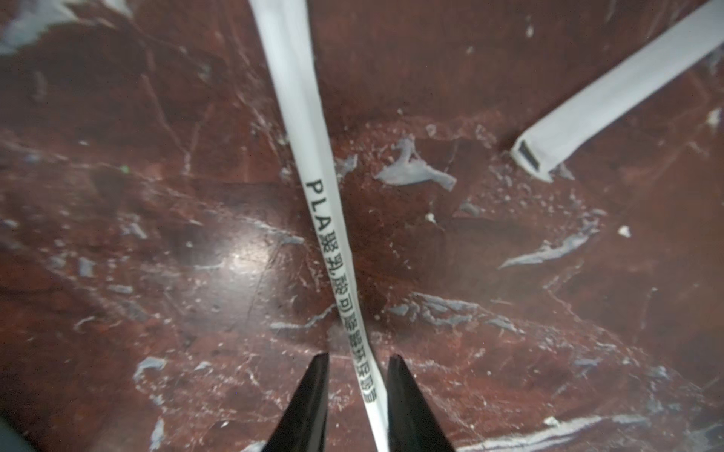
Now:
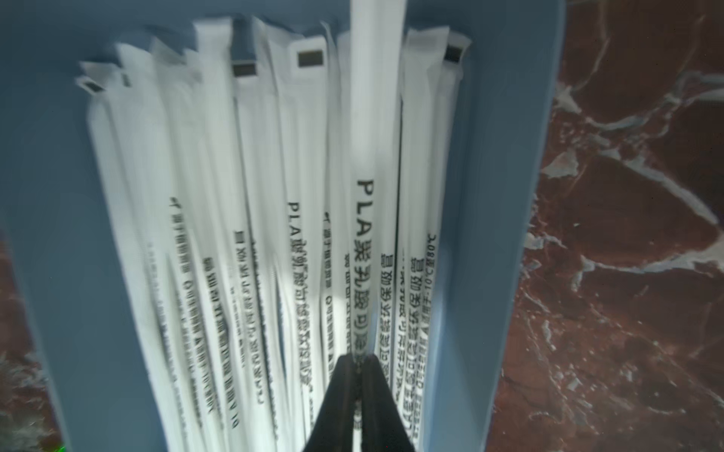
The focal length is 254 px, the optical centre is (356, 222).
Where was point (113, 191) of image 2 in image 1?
out of view
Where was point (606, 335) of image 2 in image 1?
[60, 179]
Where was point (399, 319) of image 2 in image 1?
out of view
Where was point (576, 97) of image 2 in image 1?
out of view
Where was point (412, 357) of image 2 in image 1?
out of view
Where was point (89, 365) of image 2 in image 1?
out of view
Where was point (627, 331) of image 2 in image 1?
[81, 163]
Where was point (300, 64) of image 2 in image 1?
out of view
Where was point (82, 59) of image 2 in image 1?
out of view
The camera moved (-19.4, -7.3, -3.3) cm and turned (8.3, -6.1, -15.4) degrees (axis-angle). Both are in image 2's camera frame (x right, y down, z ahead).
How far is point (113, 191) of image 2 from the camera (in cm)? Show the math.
Match in image 1: out of view, so can't triangulate
Depth ≈ 11.3 cm
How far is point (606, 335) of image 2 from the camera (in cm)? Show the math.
Match in image 1: (60, 179)
Lens distortion: small
Corrected for the turn = (60, 179) rotated by (-8.3, 6.1, 15.4) degrees = (138, 155)
Disparity in x = 138 - 606 = -468 px
Pixels from centre = 138 - 356 = -218 px
Depth = (focal length * move right - pixels from centre * move ahead) / disparity = (254 * (-19.4) - (-218) * (-3.3)) / (-468) = (-4927.6 - 719.4) / (-468) = -5647 / (-468) = 12.1 cm
